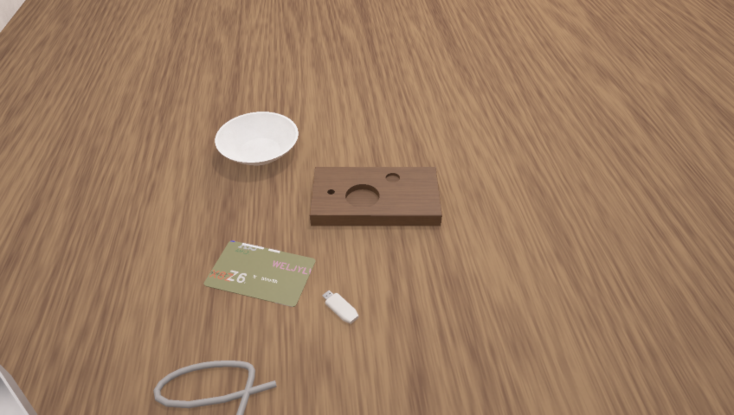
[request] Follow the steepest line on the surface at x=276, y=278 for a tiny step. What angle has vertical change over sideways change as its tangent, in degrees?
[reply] 0°.
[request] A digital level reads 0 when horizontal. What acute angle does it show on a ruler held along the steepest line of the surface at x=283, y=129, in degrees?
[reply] 46°.
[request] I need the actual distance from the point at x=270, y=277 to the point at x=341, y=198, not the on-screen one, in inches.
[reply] 4 inches.
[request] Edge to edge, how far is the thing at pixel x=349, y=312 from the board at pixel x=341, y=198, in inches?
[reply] 3 inches.
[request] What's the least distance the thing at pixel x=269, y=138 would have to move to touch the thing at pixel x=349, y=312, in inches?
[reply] 7 inches.
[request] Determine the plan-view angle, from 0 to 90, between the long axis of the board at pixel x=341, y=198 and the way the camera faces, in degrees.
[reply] 90°.
